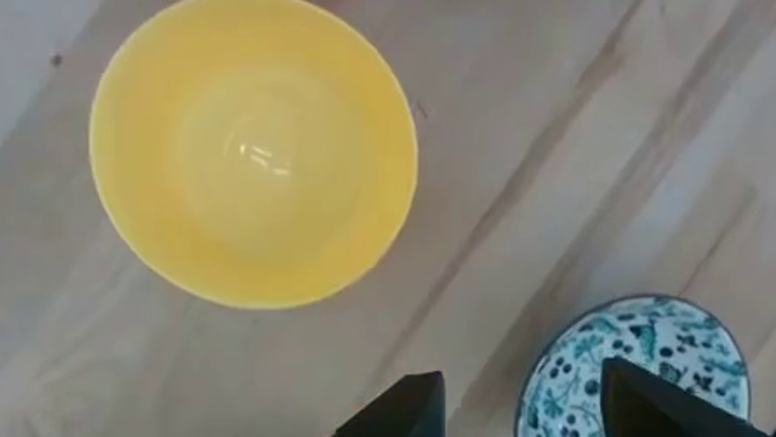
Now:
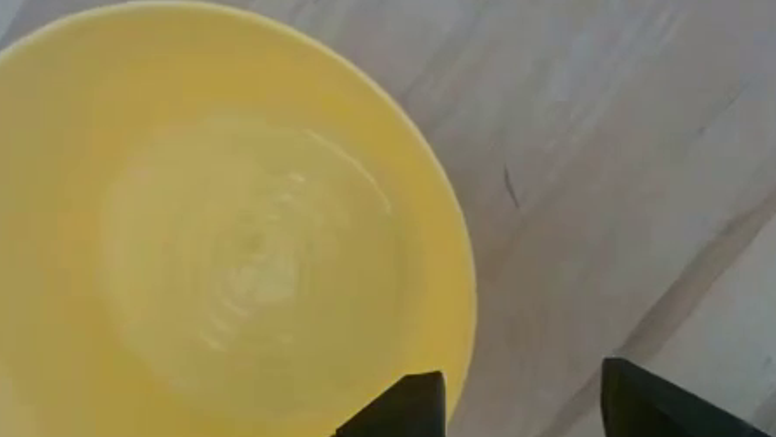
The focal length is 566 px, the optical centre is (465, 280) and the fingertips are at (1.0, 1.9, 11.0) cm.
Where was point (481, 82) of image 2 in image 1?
[402, 44]
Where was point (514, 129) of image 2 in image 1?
[423, 72]
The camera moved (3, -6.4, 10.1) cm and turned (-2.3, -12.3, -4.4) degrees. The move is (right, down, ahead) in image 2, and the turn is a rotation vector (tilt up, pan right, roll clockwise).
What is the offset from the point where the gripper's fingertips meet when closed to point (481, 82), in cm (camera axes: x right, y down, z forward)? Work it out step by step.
Match in image 1: (402, 44)
Lens distortion: small
Without the rotation = (402, 44) rotated by (2.3, 12.3, 4.4) degrees = (543, 17)
Shift in y = 17 − 82 = -65 px
Pixels from centre = 17 − 280 = -263 px
Depth = (focal length × move down − pixels from centre × move ahead) ÷ shift = (566 × (-6.4) − (-263) × 10.1) ÷ (-65) = (-3622.4 − (-2656.3)) ÷ (-65) = -966.1 ÷ (-65) = 14.9 cm
Right of the camera = (x − centre x) × depth ÷ focal length = (481 − 465) × 14.9 ÷ 566 = 0.4 cm
Down from the camera = (y − centre y) × depth ÷ focal length = (82 − 280) × 14.9 ÷ 566 = -5.2 cm
Offset = (right, down, depth) − fingertips = (0.4, -5.2, 14.9) − (1.0, 1.9, 11.0) = (-0.6, -7.1, 3.9) cm
Would the fingertips close on that exact spot? no
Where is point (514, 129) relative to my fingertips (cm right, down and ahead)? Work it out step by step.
Match in image 1: (423, 72)
Lens distortion: small
Without the rotation = (423, 72) rotated by (2.3, 12.3, 4.4) degrees = (563, 45)
Shift in y = 45 − 129 = -84 px
Pixels from centre = 45 − 280 = -235 px
Depth = (focal length × move down − pixels from centre × move ahead) ÷ shift = (566 × (-6.4) − (-235) × 10.1) ÷ (-84) = (-3622.4 − (-2373.5)) ÷ (-84) = -1248.9 ÷ (-84) = 14.9 cm
Right of the camera = (x − centre x) × depth ÷ focal length = (514 − 465) × 14.9 ÷ 566 = 1.3 cm
Down from the camera = (y − centre y) × depth ÷ focal length = (129 − 280) × 14.9 ÷ 566 = -4.0 cm
Offset = (right, down, depth) − fingertips = (1.3, -4.0, 14.9) − (1.0, 1.9, 11.0) = (0.3, -5.9, 3.9) cm
Would the fingertips close on that exact spot? no
